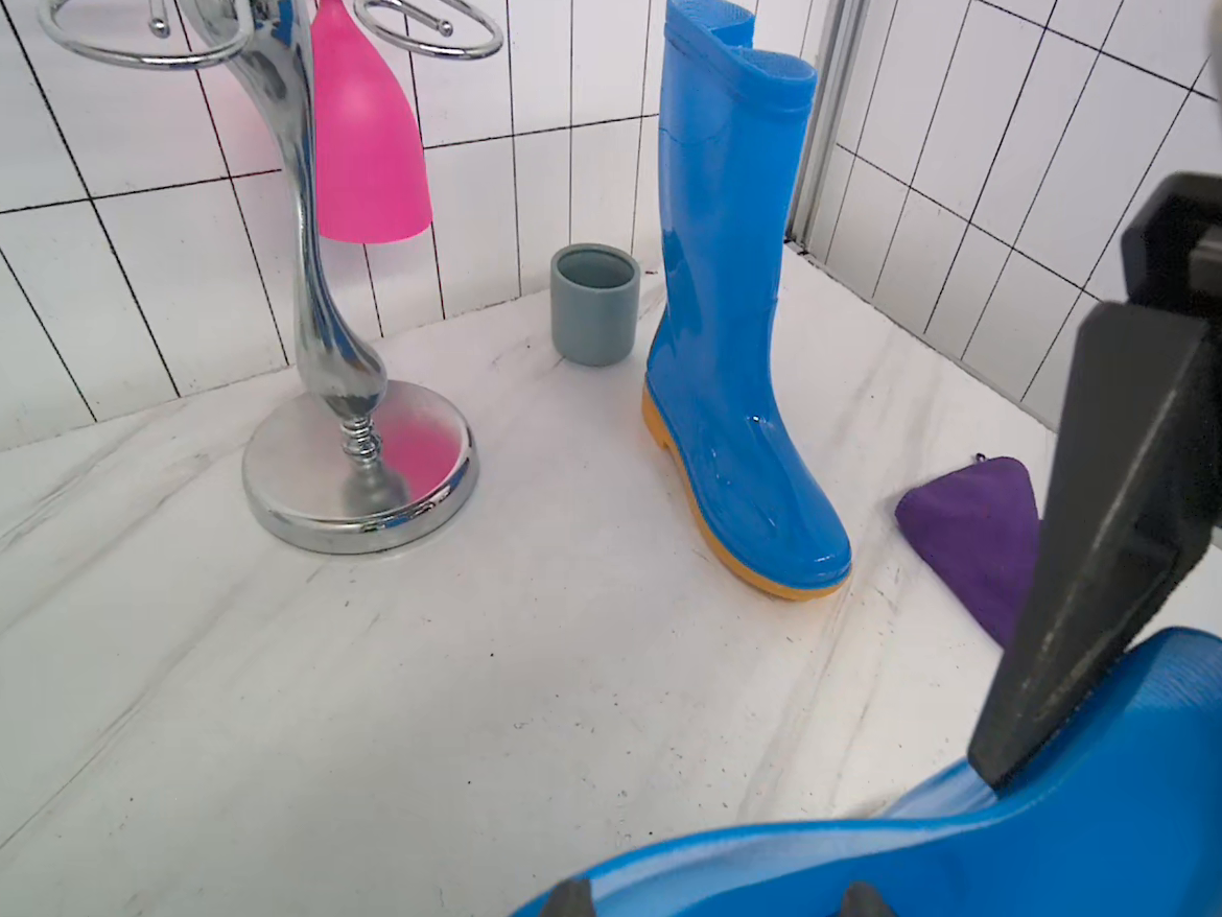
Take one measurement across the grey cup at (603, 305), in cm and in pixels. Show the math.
Real size ≈ 7.2 cm
Edges: (551, 302), (639, 308)
Size in the image = √((639 - 551)² + (308 - 302)²) = 88 px
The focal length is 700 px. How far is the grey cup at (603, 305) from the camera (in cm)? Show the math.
Depth = focal length · real size / size in the image = 700 · 7.2 / 88 = 57.3 cm
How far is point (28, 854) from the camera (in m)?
0.314
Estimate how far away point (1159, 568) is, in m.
0.134
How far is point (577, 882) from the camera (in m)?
0.091
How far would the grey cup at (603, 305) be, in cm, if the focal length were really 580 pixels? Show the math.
Depth = focal length · real size / size in the image = 580 · 7.2 / 88 = 47.5 cm
